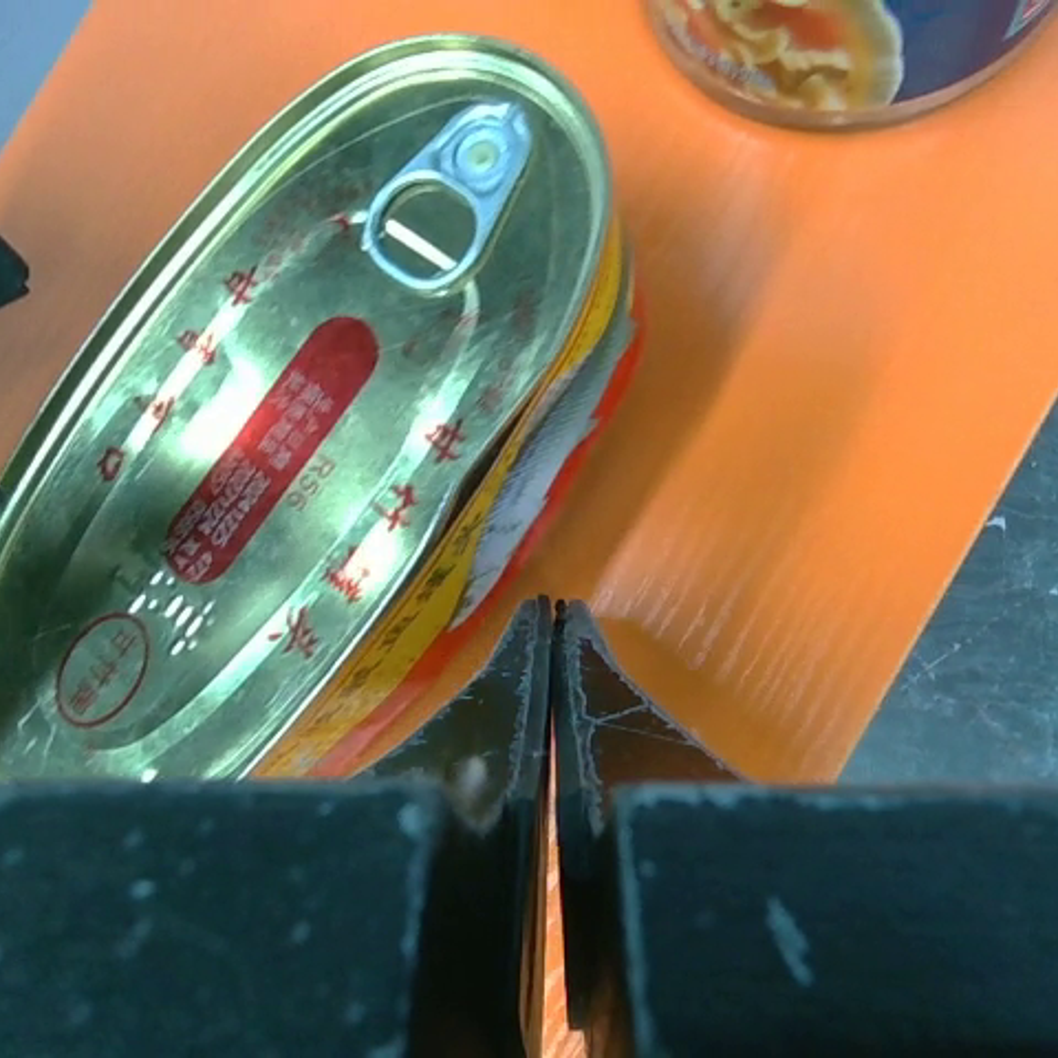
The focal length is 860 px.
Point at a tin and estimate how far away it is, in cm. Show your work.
Pixel: (287, 472)
Edge pixels: (97, 324), (497, 590)
Size in pixels = √((497 − 97)² + (590 − 324)²) = 480 px
Real size ≈ 7.9 cm
Depth = focal length × real size / size in pixels = 860 × 7.9 / 480 = 14.2 cm
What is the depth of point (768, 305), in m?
0.16
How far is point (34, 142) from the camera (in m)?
0.21
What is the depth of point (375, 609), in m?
0.12
